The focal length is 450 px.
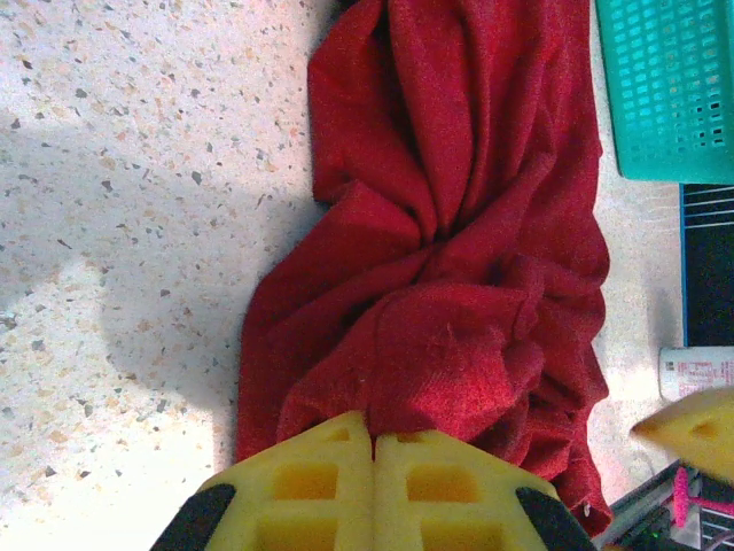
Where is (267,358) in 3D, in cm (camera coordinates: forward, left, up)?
(15.0, 3.3, -2.8)

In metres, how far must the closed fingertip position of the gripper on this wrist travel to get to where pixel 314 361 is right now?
0.060

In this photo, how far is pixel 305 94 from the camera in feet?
0.595

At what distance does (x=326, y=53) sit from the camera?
17.8 centimetres

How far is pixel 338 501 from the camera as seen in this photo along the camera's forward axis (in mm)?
61

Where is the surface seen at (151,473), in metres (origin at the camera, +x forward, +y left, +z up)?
(0.134, 0.065, -0.060)

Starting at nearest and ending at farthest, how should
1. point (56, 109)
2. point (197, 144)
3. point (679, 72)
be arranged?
point (56, 109), point (197, 144), point (679, 72)

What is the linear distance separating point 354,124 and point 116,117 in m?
0.086

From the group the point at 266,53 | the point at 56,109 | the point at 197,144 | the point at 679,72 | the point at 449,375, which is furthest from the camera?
the point at 679,72

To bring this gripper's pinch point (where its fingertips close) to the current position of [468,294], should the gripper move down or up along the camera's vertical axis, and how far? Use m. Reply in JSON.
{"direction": "up", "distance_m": 0.028}

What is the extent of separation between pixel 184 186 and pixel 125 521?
102 millimetres

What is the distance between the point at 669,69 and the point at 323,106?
0.379 m

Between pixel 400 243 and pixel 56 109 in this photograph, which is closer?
pixel 56 109

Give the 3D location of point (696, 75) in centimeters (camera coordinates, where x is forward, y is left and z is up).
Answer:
(38.0, -28.4, 17.2)

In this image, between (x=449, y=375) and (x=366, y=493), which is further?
(x=449, y=375)

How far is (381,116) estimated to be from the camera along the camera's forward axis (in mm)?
184

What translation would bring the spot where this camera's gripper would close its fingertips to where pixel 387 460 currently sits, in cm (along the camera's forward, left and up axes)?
(-2.3, -0.2, 0.5)

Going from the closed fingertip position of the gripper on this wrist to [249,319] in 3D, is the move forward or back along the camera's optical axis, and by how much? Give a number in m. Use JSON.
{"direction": "forward", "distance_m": 0.062}

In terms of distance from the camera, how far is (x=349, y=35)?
0.563ft

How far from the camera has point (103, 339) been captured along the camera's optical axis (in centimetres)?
12.6

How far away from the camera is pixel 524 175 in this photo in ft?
0.722

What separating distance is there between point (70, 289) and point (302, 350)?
69mm

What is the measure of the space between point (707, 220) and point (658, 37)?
0.426 m

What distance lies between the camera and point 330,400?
10.1cm

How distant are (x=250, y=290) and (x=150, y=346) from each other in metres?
0.038

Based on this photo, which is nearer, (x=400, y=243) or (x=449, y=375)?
(x=449, y=375)

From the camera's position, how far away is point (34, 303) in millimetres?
116
